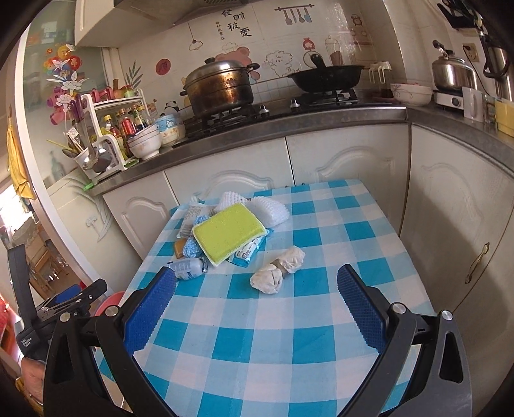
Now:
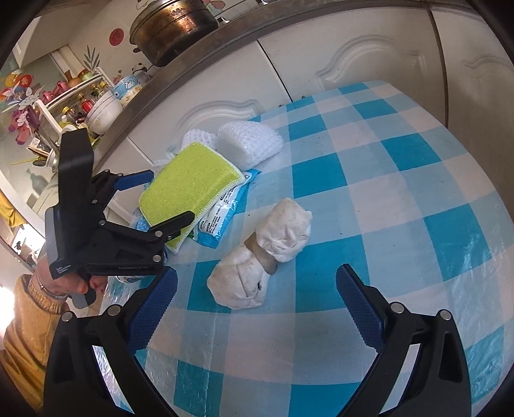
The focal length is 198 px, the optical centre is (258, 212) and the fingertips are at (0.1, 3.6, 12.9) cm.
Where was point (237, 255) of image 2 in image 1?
[270, 267]
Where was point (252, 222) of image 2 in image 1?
[271, 256]
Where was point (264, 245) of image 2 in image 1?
[283, 264]
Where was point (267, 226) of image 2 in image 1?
[286, 256]
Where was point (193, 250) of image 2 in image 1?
[229, 267]
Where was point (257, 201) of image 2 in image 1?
[272, 246]
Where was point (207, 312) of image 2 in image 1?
[243, 298]
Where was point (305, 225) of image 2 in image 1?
[302, 258]
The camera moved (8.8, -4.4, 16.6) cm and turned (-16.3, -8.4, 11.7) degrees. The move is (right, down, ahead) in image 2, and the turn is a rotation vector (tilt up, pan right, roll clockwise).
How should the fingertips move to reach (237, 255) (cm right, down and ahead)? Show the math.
Match in image 1: (270, 267)
Lens distortion: small
With the camera's turn undone = (270, 267) rotated by (16.3, 8.4, -11.7) degrees = (304, 204)
Disparity in x = 304 - 237 = 67 px
Pixels from centre = 304 - 258 = 46 px
Depth = (focal length × move right - pixels from centre × move ahead) / disparity = (198 × 8.8 - 46 × 16.6) / 67 = (1742.4 - 763.6) / 67 = 978.8 / 67 = 14.6 cm
Right of the camera = (x - centre x) × depth / focal length = (237 - 258) × 14.6 / 198 = -1.5 cm
Down from the camera = (y - centre y) × depth / focal length = (255 - 212) × 14.6 / 198 = 3.2 cm
From the fingertips = (right, down, depth) - fingertips = (-1.5, 3.2, 14.6) - (0.1, 3.6, 12.9) = (-1.6, -0.4, 1.7) cm
Between the fingers? no
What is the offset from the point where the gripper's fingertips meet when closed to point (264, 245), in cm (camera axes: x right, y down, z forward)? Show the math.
Match in image 1: (283, 264)
Lens distortion: small
With the camera's turn undone = (283, 264) rotated by (16.3, 8.4, -11.7) degrees = (316, 198)
Disparity in x = 316 - 264 = 52 px
Pixels from centre = 316 - 258 = 58 px
Depth = (focal length × move right - pixels from centre × move ahead) / disparity = (198 × 8.8 - 58 × 16.6) / 52 = (1742.4 - 962.8) / 52 = 779.6 / 52 = 15.0 cm
Right of the camera = (x - centre x) × depth / focal length = (264 - 258) × 15.0 / 198 = 0.5 cm
Down from the camera = (y - centre y) × depth / focal length = (245 - 212) × 15.0 / 198 = 2.5 cm
From the fingertips = (right, down, depth) - fingertips = (0.5, 2.5, 15.0) - (0.1, 3.6, 12.9) = (0.4, -1.1, 2.1) cm
Between the fingers? no
